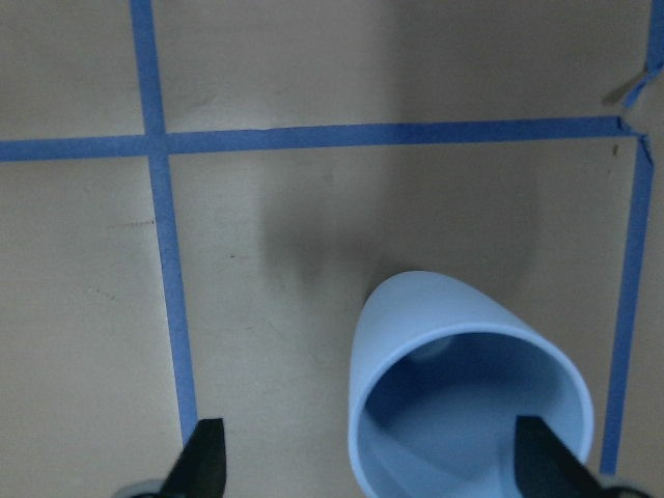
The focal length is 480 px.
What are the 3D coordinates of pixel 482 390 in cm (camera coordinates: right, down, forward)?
(6.8, 6.6, 22.3)

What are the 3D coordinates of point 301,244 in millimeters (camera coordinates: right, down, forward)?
(-18, -2, 243)

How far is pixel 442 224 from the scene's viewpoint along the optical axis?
24.1 centimetres

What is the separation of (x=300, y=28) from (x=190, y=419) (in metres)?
0.211

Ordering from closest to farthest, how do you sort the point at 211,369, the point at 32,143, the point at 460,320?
the point at 460,320 < the point at 32,143 < the point at 211,369

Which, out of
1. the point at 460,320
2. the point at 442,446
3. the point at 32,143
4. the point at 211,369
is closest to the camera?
the point at 460,320

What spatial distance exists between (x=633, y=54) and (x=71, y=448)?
356mm

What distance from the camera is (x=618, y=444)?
0.275 metres

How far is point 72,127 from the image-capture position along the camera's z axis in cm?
22.7

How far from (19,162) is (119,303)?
8.3 centimetres

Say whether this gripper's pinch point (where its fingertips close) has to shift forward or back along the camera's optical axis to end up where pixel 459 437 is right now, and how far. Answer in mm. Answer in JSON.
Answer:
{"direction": "forward", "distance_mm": 49}

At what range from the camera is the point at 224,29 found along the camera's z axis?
0.218m

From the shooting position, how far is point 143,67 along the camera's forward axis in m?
0.221

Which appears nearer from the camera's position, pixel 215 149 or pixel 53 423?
pixel 215 149

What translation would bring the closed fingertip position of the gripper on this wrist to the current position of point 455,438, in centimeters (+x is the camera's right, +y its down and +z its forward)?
(4.0, 2.5, 4.9)

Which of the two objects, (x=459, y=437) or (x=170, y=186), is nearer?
(x=459, y=437)

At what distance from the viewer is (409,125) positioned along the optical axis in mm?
229

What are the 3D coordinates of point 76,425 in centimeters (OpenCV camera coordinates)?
(-14.5, 9.9, 26.6)

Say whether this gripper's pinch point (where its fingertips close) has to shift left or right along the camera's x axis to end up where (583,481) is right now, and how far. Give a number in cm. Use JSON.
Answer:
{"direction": "right", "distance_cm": 4.5}

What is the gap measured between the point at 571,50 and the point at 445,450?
189 mm

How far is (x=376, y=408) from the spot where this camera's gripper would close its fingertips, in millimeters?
53

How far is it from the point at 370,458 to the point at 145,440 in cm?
15.7

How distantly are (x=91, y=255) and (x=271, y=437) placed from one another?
0.137m

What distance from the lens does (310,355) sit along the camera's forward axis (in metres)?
0.258

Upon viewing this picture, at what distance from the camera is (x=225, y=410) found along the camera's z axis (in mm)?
265

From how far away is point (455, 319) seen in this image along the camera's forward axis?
15.7 cm
